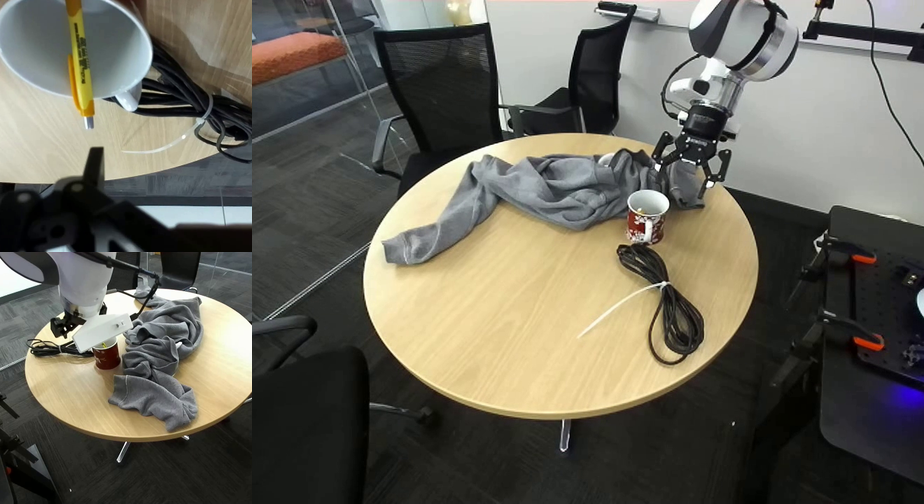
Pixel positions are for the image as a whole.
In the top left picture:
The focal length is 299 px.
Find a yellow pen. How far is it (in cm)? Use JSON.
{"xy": [81, 54], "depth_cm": 20.0}
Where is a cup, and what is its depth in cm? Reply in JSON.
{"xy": [37, 46], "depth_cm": 20.1}
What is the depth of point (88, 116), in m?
0.209
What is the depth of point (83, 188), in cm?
11.4
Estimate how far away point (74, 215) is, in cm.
11.0
